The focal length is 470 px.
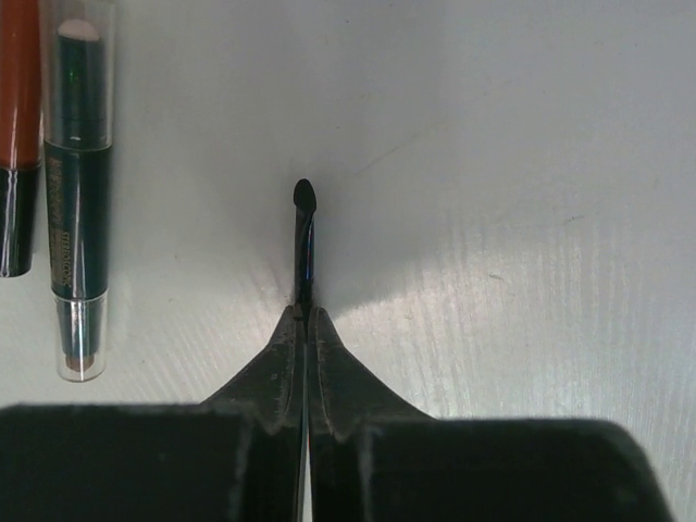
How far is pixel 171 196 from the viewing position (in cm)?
13.3

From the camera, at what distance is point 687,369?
0.150m

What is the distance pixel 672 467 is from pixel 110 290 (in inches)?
7.96

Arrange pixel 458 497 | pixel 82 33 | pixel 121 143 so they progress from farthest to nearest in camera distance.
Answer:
pixel 121 143 > pixel 82 33 > pixel 458 497

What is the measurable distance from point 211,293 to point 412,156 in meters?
0.076

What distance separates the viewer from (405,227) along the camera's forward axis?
133 mm

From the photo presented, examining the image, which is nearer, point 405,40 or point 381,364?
point 405,40

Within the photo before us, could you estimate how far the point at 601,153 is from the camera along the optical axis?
0.120 metres

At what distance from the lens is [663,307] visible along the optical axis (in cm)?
14.0

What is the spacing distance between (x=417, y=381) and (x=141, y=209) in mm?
104

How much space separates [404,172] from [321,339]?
0.160 ft

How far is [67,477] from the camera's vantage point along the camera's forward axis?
0.029 m

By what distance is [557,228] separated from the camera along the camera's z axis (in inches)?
5.14

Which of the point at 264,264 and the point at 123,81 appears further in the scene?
the point at 264,264

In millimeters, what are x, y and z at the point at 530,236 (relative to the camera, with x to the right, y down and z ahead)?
(49, -7, 132)

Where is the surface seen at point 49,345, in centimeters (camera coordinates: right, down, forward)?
(-11.1, 3.1, 16.5)

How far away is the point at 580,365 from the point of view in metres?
0.152
